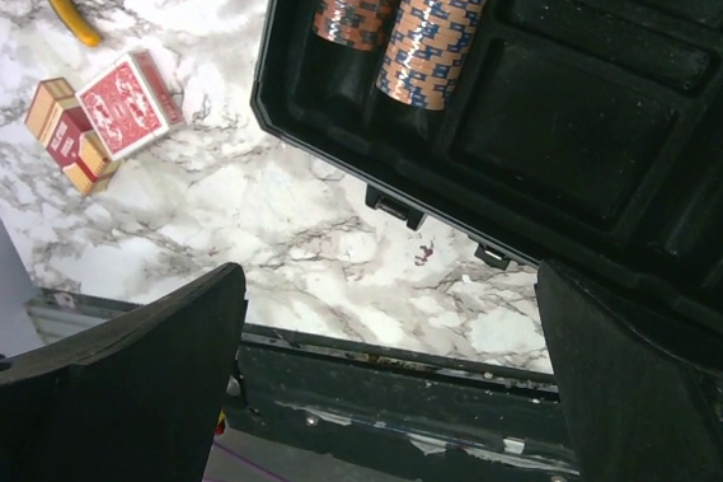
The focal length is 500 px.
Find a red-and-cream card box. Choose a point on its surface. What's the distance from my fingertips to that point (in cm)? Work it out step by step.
Where the fingertips would meet: at (390, 274), depth ~ 14.9 cm
Red-and-cream card box: at (128, 103), depth ~ 39.9 cm
Forward = object depth - fingertip depth = 39.9 - 14.9 = 25.0 cm
Right of the fingertips ~ -22.2 cm
Down from the fingertips ~ -10.4 cm
Distance = sqrt(forward**2 + right**2 + down**2) = sqrt(25.0**2 + (-22.2)**2 + (-10.4)**2) = 35.0 cm
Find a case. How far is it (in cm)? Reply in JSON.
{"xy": [623, 135], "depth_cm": 24.9}
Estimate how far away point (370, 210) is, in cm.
36.1
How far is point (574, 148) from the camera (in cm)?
26.0
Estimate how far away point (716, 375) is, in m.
0.063
